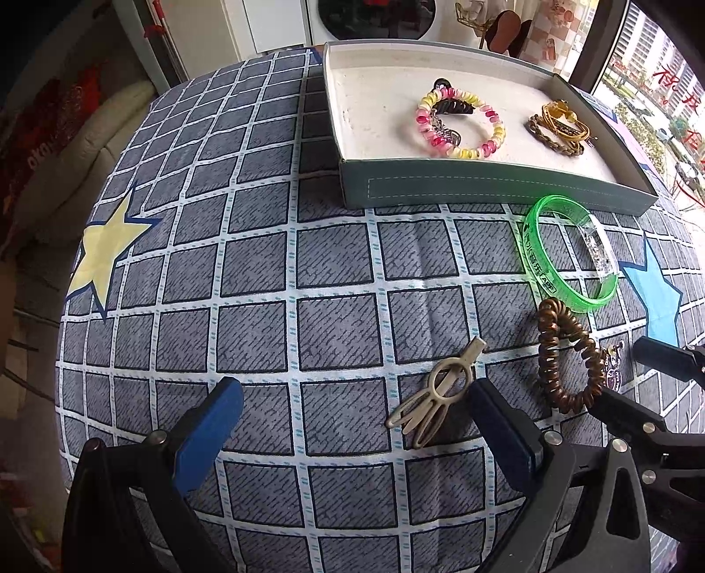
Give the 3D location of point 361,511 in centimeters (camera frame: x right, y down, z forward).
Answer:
(0.3, 9.4, 9.6)

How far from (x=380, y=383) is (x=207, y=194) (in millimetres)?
162

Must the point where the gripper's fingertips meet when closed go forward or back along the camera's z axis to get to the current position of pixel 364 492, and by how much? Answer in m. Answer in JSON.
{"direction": "back", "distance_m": 0.031}

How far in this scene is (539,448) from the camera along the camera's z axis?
61mm

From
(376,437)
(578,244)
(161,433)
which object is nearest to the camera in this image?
(161,433)

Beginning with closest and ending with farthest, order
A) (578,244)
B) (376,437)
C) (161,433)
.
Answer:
(161,433), (376,437), (578,244)

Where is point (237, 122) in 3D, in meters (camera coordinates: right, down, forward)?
(-0.103, -0.157, 0.185)

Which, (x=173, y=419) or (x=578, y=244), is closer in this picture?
(x=173, y=419)

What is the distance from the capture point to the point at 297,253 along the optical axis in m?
0.14

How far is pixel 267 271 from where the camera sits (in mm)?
135

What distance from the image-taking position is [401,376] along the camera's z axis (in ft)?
0.38

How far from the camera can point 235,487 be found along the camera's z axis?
0.10 meters

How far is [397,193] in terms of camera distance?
0.436 feet

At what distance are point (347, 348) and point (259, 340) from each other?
4.3 centimetres

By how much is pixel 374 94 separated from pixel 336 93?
0.109 ft

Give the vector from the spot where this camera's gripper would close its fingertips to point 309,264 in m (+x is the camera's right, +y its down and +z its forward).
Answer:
(-0.023, -0.053, 0.004)

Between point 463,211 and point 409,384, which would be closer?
point 409,384

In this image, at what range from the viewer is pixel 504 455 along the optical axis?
0.242 feet

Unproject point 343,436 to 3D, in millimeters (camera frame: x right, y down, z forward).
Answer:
(-5, 59, 108)

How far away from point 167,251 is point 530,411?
228 mm

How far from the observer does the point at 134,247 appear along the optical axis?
5.82 inches

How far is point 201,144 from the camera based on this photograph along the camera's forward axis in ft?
0.58

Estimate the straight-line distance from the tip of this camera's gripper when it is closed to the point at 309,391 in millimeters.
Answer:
26

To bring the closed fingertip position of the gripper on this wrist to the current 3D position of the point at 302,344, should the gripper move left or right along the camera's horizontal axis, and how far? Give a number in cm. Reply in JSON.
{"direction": "left", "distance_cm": 2.4}

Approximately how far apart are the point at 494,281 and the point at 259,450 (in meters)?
0.14

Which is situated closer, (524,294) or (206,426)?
(206,426)

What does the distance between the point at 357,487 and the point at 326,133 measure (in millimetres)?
216
